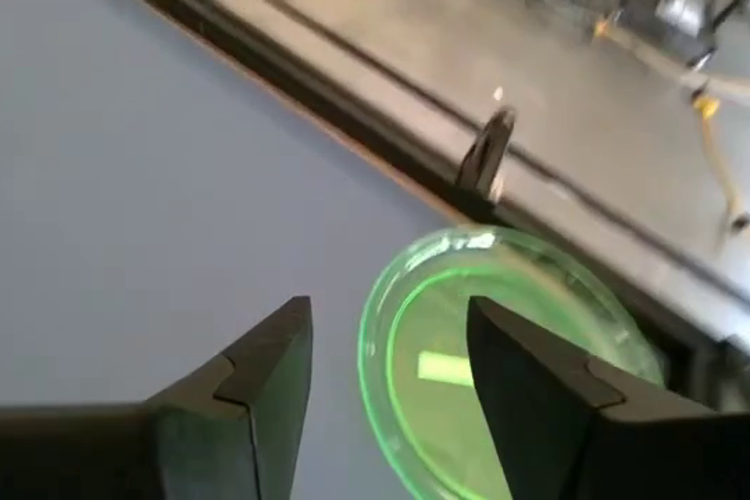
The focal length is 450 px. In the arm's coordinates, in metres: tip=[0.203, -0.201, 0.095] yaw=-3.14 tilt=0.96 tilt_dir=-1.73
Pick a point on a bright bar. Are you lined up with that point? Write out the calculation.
Bright bar: pixel (443, 367)
Where the gripper would land if lowered straight down: (315, 422)
Offset right in the image ≈ 0.062 m
Offset up in the image ≈ 0.029 m
Image right, in the arm's axes = (cos(yaw), sin(yaw)) = (cos(-3.14), sin(-3.14)) = (-1.000, -0.002)
Image up, in the arm's axes = (-sin(yaw), cos(yaw)) = (0.002, -1.000)
Move = offset right · image right + offset up · image up = 0.062 · (-1.000, -0.002) + 0.029 · (0.002, -1.000) = (-0.062, -0.029) m
Goal = tip + move = (0.203, -0.201) + (-0.062, -0.029) = (0.141, -0.230) m
Length of the move = √((-0.062)² + (-0.029)²) = 0.068 m
Lined up (within 0.02 m)? 0.068 ≥ 0.02, so no
